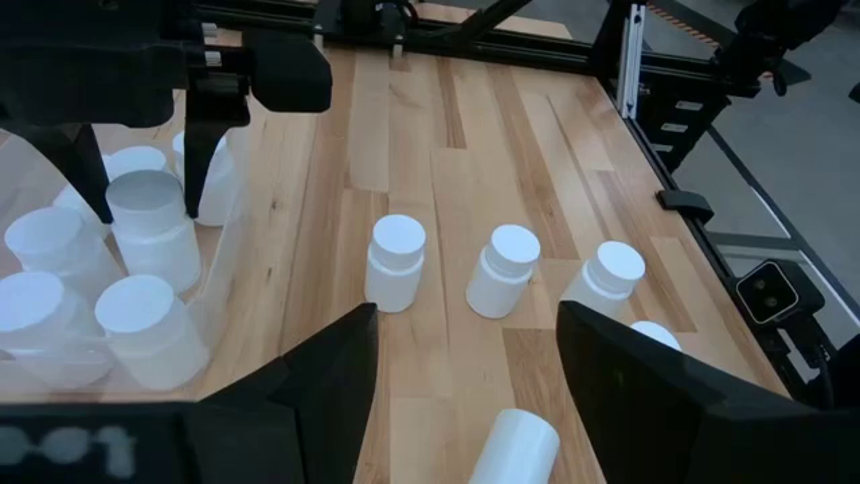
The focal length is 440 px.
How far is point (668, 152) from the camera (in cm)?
76.4
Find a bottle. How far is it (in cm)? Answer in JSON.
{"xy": [508, 256], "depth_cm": 29.6}
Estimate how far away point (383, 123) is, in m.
0.493
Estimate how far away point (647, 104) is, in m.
0.698
